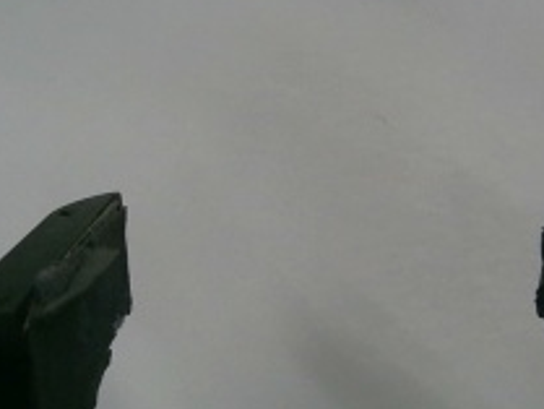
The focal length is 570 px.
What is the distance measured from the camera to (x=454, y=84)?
19.6 cm

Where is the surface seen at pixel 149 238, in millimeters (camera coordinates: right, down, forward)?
(-37, 10, 171)

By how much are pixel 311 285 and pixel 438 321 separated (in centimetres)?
3.7

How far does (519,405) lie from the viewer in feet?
0.491

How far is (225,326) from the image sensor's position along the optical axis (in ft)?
0.523

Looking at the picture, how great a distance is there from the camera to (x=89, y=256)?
0.086 m

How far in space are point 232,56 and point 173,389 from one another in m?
0.114

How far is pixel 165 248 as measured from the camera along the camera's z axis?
16.9 cm

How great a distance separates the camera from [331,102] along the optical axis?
192 mm

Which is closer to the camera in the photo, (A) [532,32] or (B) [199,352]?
(B) [199,352]

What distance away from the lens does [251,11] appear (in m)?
0.211

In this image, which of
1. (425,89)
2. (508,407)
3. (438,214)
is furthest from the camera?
(425,89)

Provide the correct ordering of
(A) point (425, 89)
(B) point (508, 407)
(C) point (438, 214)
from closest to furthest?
(B) point (508, 407), (C) point (438, 214), (A) point (425, 89)

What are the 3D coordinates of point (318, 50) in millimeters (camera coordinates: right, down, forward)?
(17, -55, 202)

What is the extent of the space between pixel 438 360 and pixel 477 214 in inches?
1.87

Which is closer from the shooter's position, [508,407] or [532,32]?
[508,407]

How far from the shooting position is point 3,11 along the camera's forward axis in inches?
8.28

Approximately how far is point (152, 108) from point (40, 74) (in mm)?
43

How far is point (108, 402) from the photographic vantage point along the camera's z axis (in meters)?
0.151

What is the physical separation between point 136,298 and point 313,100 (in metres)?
0.087

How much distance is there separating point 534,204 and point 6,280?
156 millimetres

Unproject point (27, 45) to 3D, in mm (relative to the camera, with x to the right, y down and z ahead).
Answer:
(-88, -57, 203)
